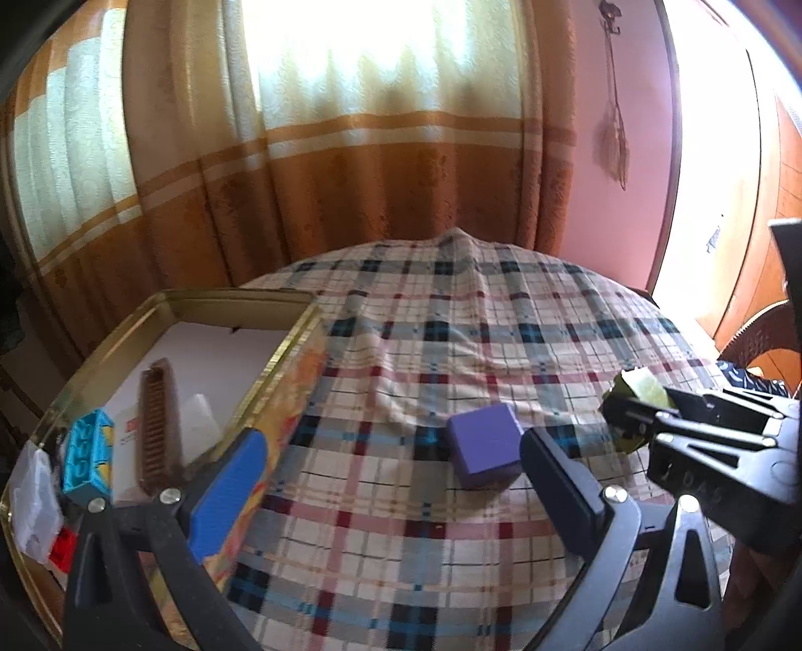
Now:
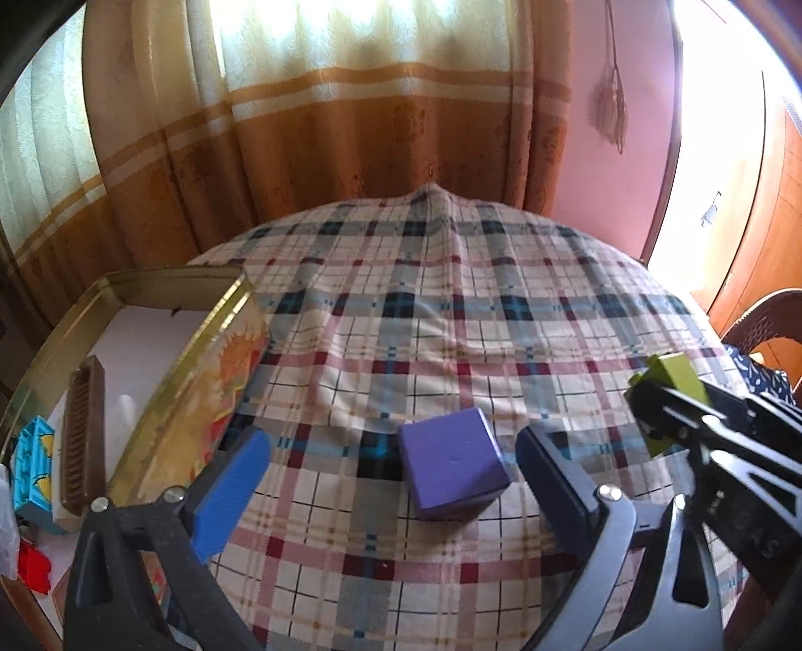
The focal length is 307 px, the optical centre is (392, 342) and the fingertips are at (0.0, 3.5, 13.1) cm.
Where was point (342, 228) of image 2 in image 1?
[380, 266]
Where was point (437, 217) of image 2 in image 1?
[463, 259]
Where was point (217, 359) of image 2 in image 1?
[296, 367]
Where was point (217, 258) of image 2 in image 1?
[268, 286]
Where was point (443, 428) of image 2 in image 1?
[481, 417]
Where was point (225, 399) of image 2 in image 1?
[298, 401]
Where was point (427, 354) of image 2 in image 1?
[462, 369]
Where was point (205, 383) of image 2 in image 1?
[286, 386]
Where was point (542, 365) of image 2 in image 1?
[553, 376]
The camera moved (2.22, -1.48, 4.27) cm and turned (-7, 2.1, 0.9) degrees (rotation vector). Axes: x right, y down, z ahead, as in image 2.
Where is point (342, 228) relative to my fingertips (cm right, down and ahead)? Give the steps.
Match in image 1: (380, 266)
Lens distortion: too large to triangulate
Depth by eye ≈ 27.9 cm
Right of the camera ≈ -4.8 cm
Down from the camera ≈ -11.0 cm
From the fingertips = (right, down, depth) − fingertips = (-4.8, -11.0, 27.9) − (0.0, 3.5, 13.1) = (-4.8, -14.5, 14.8) cm
Between the fingers? no
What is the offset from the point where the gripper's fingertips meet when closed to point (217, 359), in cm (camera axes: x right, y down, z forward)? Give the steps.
Match in image 1: (296, 367)
Lens distortion: too large to triangulate
Depth by eye ≈ 13.4 cm
Right of the camera ≈ -8.6 cm
Down from the camera ≈ 0.8 cm
From the fingertips = (right, down, depth) − fingertips = (-8.6, 0.8, 13.4) − (0.0, 3.5, 13.1) = (-8.6, -2.7, 0.3) cm
Between the fingers? no
